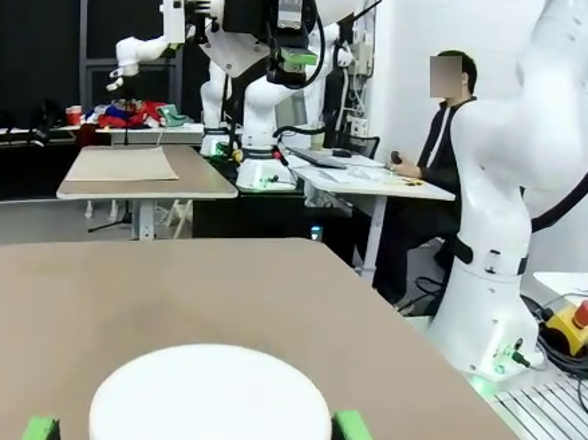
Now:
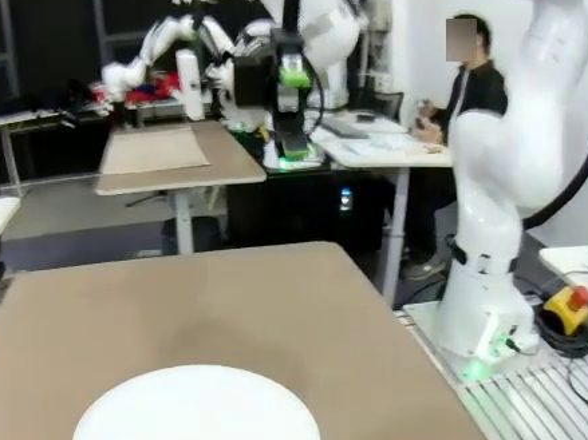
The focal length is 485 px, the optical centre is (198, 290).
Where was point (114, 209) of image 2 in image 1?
[76, 232]
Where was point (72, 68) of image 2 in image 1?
[50, 89]
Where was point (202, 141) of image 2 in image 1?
[173, 159]
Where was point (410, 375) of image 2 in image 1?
[424, 369]
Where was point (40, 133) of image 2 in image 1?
[9, 150]
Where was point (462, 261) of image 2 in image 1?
[466, 259]
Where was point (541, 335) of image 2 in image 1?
[546, 353]
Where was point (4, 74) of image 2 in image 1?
out of view
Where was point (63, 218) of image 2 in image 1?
[23, 238]
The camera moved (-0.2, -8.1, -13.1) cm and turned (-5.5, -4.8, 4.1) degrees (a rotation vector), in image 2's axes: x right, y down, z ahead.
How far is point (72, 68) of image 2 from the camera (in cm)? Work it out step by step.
Match in image 1: (50, 89)
Lens distortion: too large to triangulate
Estimated depth ≈ 410.0 cm
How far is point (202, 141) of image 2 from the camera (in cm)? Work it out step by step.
Match in image 1: (173, 159)
Lens distortion: too large to triangulate
Estimated depth ≈ 217.9 cm
